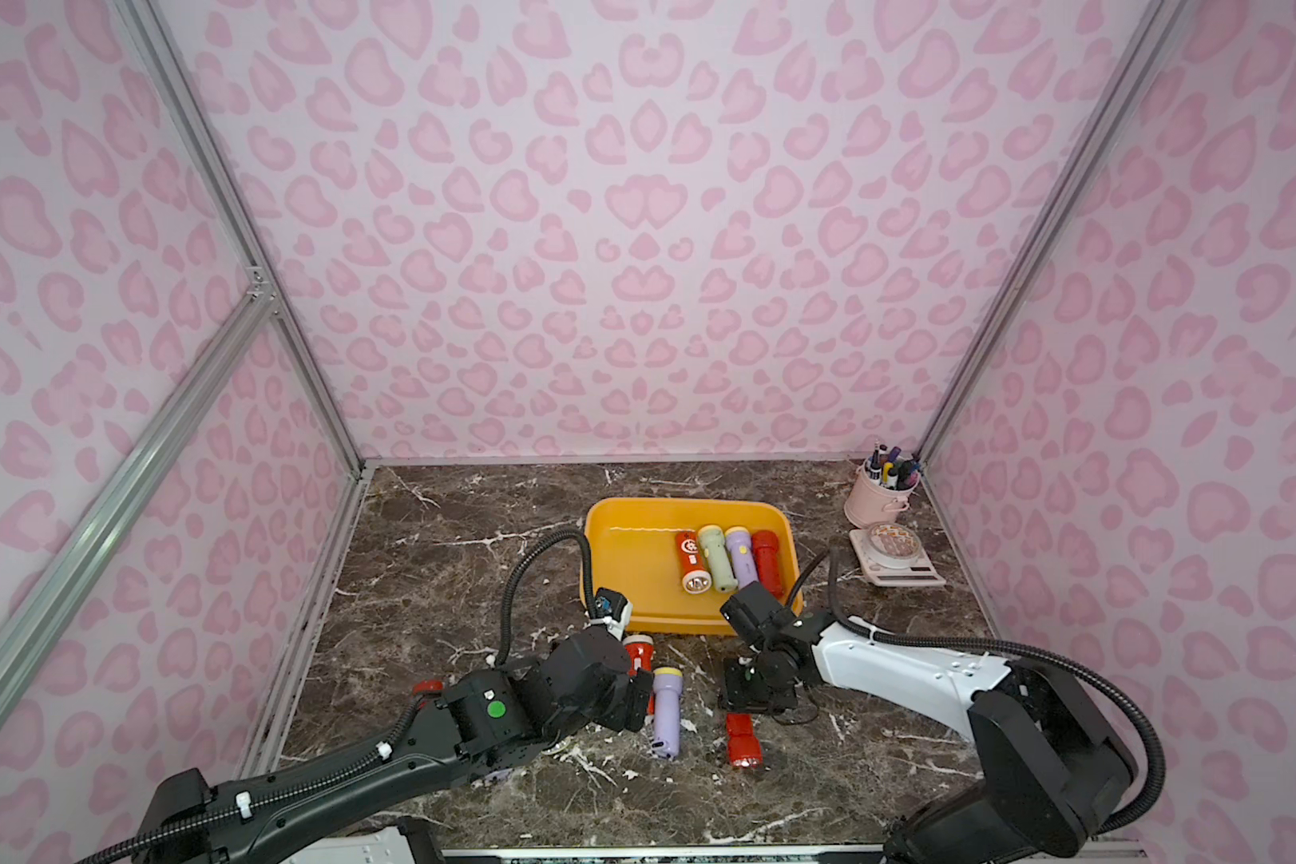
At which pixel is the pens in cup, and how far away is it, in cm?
(886, 467), 102.1 cm
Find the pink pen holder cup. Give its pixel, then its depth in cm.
(871, 505), 105.3 cm
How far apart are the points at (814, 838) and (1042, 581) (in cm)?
55.8
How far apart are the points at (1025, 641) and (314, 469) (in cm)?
129.9
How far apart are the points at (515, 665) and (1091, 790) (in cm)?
47.1
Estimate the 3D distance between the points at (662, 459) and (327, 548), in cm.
68.8
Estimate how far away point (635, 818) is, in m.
0.805
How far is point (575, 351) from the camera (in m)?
1.081
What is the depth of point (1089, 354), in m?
0.854
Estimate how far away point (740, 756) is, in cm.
82.9
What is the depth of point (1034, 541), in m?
0.973
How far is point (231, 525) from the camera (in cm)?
90.7
